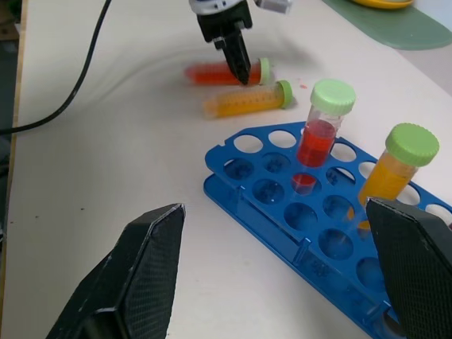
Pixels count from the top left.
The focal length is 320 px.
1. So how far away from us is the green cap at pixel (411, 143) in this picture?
0.214m.
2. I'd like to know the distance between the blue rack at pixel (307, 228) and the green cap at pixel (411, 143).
0.098m.
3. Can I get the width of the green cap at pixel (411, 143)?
0.032m.
